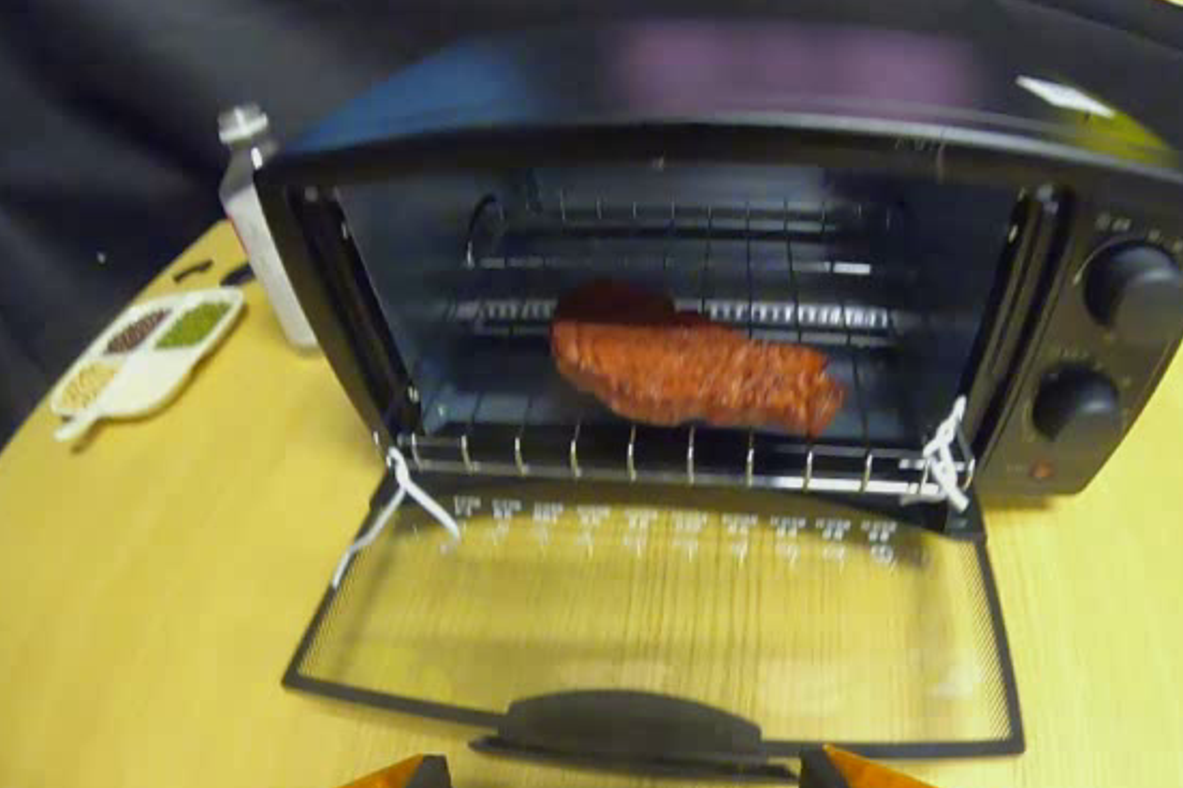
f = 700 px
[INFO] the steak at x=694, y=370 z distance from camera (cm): 23.6
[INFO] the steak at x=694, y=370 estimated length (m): 0.106
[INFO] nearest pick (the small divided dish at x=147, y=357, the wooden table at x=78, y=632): wooden table
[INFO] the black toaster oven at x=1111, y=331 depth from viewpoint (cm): 19.1
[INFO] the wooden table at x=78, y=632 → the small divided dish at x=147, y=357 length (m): 0.262
